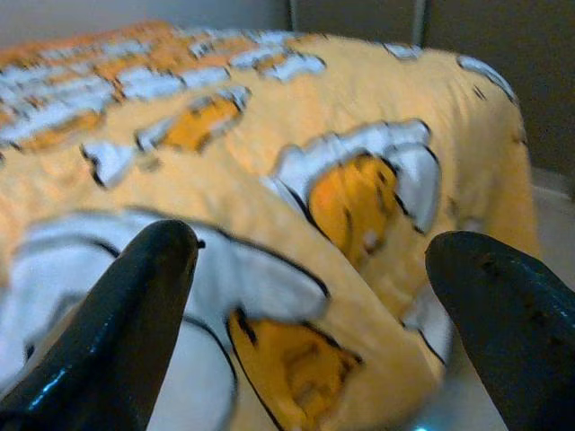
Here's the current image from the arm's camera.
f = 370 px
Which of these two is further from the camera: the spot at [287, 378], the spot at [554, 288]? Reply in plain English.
Looks like the spot at [287, 378].
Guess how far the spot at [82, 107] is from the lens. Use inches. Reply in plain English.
24.4 inches or so.
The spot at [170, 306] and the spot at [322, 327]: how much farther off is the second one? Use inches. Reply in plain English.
Something like 9.9 inches.
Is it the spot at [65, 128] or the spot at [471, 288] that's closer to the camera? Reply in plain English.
The spot at [471, 288], by the look of it.
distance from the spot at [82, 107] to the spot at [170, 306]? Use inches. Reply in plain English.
Looks like 25.8 inches.
